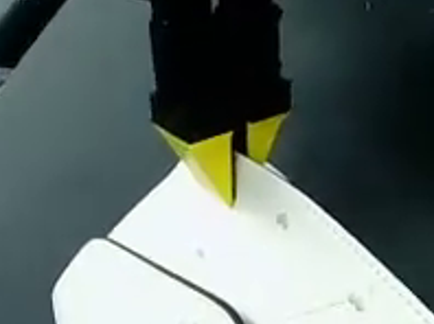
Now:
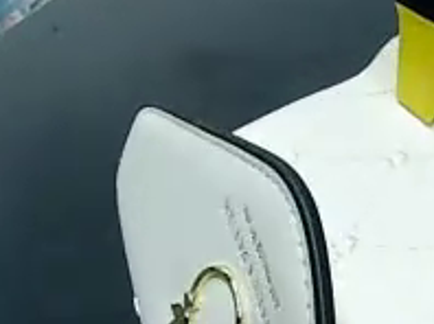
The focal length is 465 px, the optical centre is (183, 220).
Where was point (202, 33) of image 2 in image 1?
[79, 153]
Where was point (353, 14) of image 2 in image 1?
hidden
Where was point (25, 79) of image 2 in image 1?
out of view
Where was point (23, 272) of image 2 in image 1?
out of view
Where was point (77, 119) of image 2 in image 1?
[13, 265]
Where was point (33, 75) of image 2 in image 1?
out of view
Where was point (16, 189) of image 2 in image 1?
out of view
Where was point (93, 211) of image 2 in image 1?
out of view
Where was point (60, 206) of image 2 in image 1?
out of view
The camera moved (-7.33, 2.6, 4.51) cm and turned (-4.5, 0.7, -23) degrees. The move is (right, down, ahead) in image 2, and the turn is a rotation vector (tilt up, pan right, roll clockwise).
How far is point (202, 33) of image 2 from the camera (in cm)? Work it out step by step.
Match in image 1: (79, 153)
Lens distortion: too large to triangulate
Estimated depth ≈ 33.9 cm
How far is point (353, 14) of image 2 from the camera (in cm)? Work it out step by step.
Match in image 1: hidden, so can't triangulate
Estimated depth ≈ 27.1 cm
